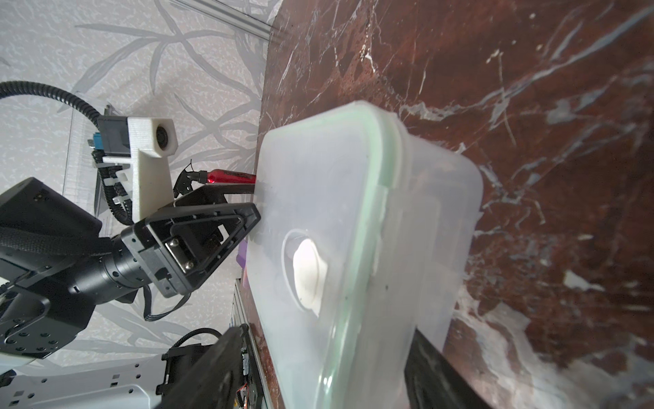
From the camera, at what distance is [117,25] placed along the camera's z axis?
566 mm

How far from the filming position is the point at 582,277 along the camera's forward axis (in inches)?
3.20

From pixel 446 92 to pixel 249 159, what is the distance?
0.68 meters

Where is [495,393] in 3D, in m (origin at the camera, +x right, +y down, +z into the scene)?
(0.078, 0.077, 0.101)

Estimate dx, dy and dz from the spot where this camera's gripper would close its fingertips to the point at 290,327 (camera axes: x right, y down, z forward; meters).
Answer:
(-0.016, 0.011, 0.029)

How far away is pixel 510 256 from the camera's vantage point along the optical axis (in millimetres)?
101

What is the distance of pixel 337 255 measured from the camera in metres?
0.09

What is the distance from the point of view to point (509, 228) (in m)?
0.10

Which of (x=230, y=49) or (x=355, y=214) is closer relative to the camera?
(x=355, y=214)

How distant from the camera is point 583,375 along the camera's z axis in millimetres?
79

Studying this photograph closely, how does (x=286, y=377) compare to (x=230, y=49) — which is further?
(x=230, y=49)

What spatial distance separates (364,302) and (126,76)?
0.79 meters

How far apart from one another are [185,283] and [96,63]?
0.69 m

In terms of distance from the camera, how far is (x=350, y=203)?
84 mm

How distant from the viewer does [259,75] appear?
2.361 ft

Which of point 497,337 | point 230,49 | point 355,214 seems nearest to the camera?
point 355,214

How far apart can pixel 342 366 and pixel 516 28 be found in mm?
156

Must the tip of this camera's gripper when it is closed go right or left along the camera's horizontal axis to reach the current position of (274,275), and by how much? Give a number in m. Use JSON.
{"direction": "left", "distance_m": 0.031}

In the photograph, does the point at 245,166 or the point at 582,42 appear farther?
the point at 245,166

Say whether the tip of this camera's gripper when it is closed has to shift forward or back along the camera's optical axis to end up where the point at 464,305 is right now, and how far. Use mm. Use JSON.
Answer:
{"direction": "forward", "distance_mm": 20}

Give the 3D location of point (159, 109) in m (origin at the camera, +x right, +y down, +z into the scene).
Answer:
(-0.432, -0.244, 0.623)

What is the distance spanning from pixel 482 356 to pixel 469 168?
0.08 m

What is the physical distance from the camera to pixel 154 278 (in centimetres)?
19.0

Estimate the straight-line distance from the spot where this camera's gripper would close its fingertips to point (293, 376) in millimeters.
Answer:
36

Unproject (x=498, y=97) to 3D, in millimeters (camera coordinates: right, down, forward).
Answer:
(87, -49, 111)

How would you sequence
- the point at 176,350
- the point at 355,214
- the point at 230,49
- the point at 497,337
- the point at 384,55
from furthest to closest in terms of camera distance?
the point at 230,49, the point at 176,350, the point at 384,55, the point at 497,337, the point at 355,214

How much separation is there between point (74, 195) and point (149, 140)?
482 mm
